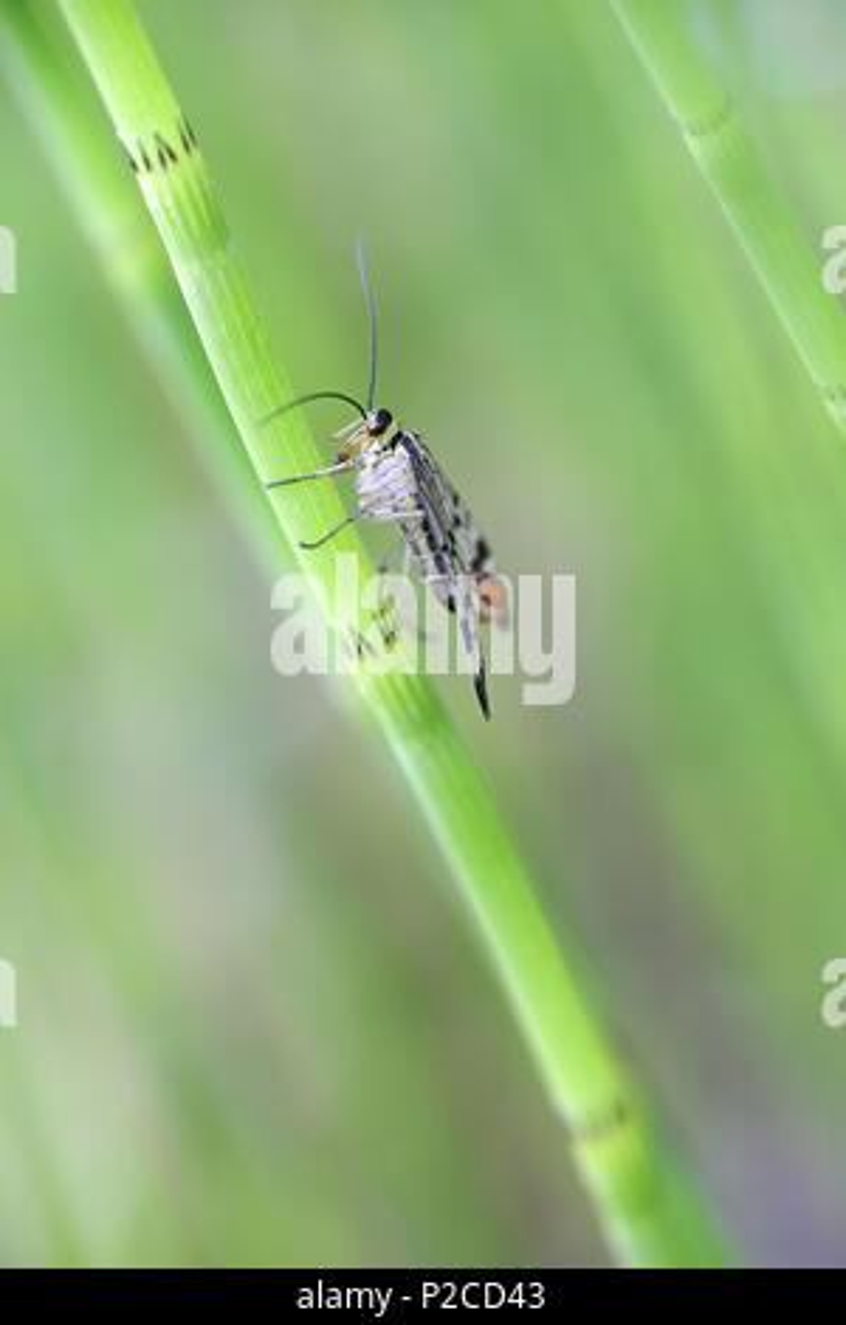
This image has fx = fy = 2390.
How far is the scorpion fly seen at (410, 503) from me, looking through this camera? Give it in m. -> About 0.121 meters from the camera.
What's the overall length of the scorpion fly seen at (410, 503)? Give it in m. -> Probably 0.025 meters.
